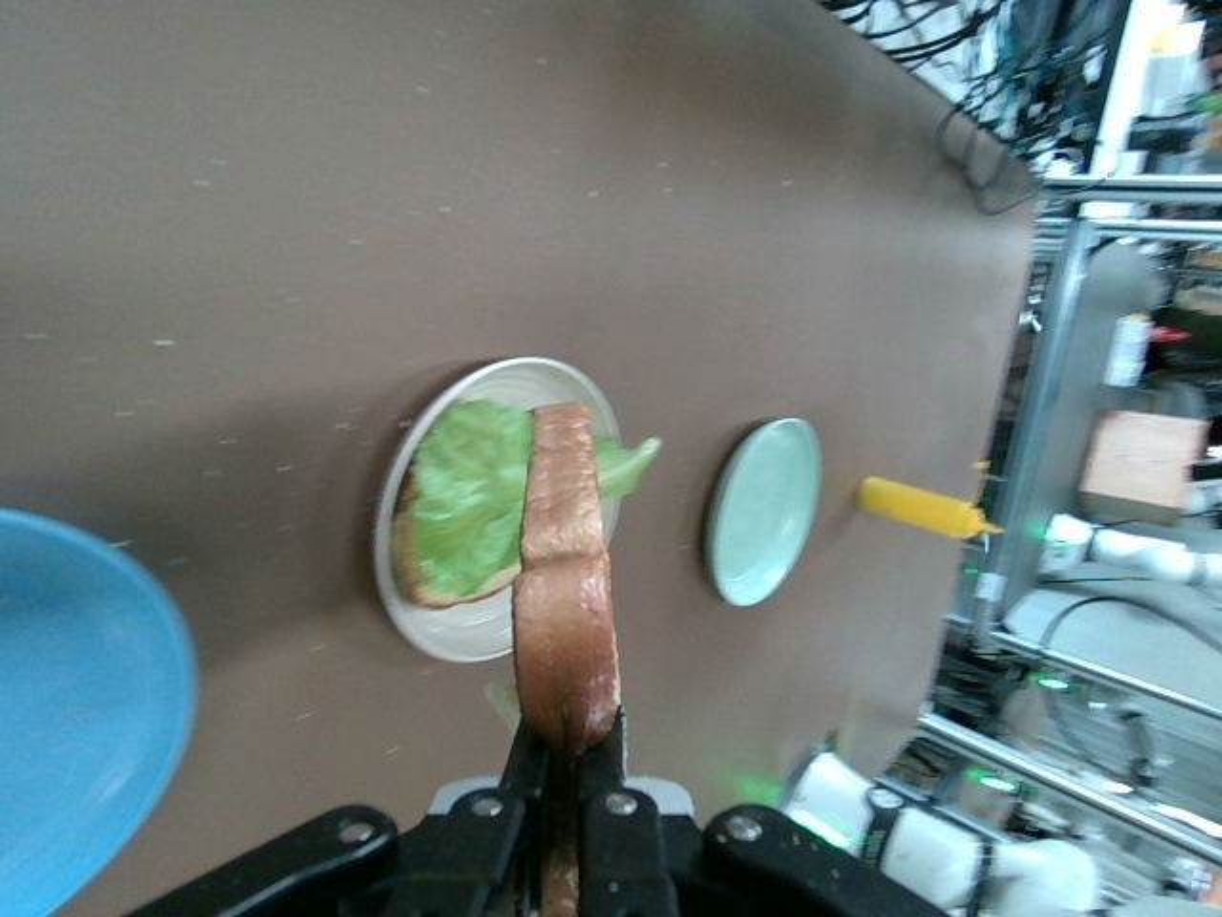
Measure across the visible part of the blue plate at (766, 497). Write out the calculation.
Actual size: about 19.8 cm
Edges: (731, 603), (792, 420)
Size in pixels = sqrt((792 - 731)^2 + (603 - 420)^2) = 193 px
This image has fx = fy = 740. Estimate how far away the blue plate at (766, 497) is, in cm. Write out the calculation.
Depth = focal length * actual size / size in pixels = 740 * 19.8 / 193 = 75.9 cm
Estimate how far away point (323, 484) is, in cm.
39.4
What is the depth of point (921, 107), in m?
0.886
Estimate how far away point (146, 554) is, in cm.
33.2
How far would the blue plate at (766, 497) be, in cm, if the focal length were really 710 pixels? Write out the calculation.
Depth = focal length * actual size / size in pixels = 710 * 19.8 / 193 = 72.8 cm
